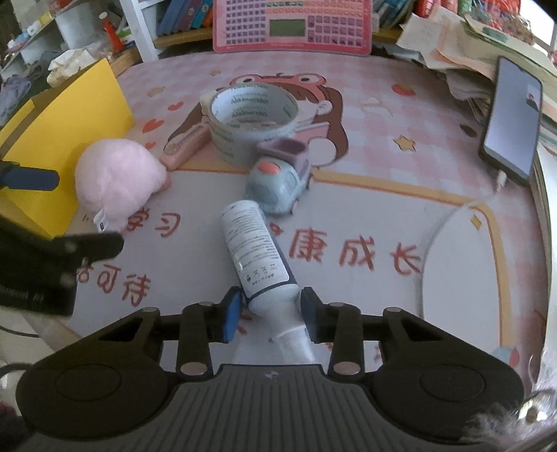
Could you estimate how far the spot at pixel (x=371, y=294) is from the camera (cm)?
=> 16.7 cm
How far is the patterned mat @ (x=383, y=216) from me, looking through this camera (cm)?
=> 19.9 cm
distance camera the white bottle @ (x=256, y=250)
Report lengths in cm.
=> 15.2 cm
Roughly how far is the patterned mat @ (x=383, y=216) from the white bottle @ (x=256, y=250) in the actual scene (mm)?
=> 114 mm
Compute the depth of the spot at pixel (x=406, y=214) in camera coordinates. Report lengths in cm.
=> 19.7 cm
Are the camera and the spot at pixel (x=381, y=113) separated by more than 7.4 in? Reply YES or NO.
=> YES
